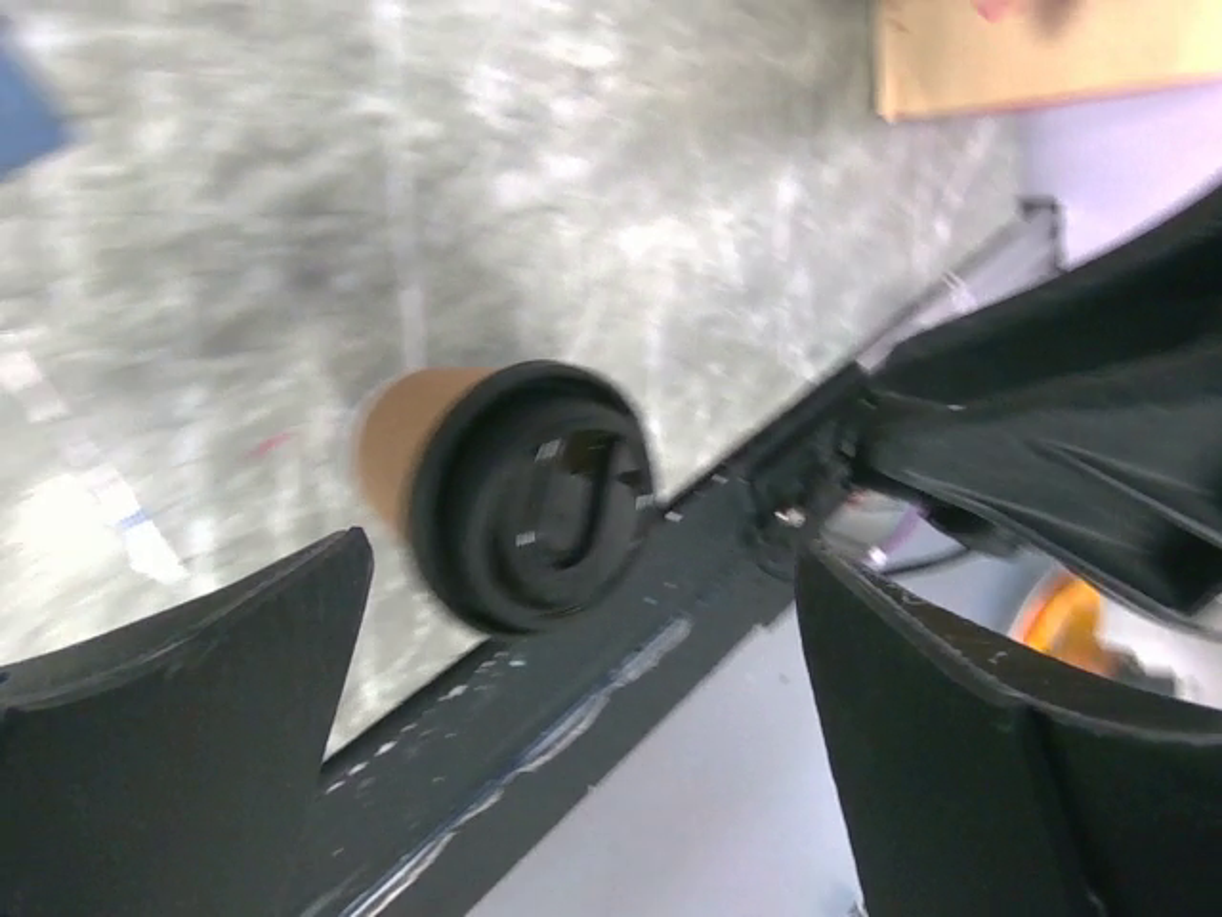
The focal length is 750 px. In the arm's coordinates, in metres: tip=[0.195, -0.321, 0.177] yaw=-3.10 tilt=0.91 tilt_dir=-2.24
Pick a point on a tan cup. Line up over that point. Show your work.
Tan cup: pixel (409, 409)
Where the gripper would land: (417, 477)
Offset right in the picture ≈ 0.020 m
Offset up in the picture ≈ 0.010 m
Picture right, in the arm's axes = (cos(yaw), sin(yaw)) = (cos(-3.10), sin(-3.10)) = (-0.999, -0.042)
Picture up, in the arm's axes = (-sin(yaw), cos(yaw)) = (0.042, -0.999)
Move = offset right · picture right + offset up · picture up = 0.020 · (-0.999, -0.042) + 0.010 · (0.042, -0.999) = (-0.020, -0.011) m
Goal = tip + move = (0.195, -0.321) + (-0.020, -0.011) = (0.175, -0.332) m
Distance to move = √((-0.020)² + (-0.011)²) = 0.023 m
Already lined up (within 0.02 m)? 0.023 ≥ 0.02, so no
